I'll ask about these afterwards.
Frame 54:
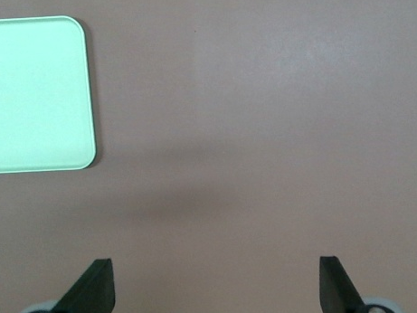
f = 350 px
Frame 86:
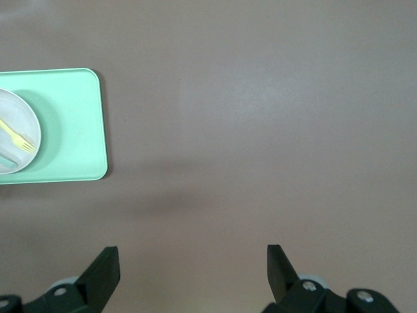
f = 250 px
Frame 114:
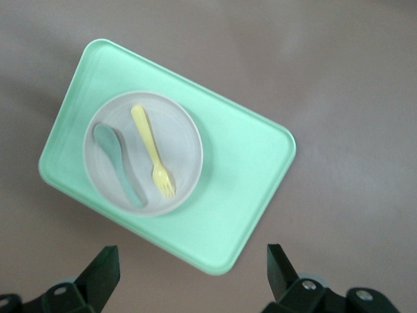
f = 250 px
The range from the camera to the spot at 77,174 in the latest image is 0.44 m.
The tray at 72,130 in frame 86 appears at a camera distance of 0.61 m.
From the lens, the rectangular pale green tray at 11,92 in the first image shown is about 0.64 m away.
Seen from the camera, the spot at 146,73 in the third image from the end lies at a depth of 0.61 m.
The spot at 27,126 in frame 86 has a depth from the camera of 0.60 m.
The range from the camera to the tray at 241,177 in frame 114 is 0.40 m.
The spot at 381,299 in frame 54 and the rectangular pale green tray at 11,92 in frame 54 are 0.78 m apart.
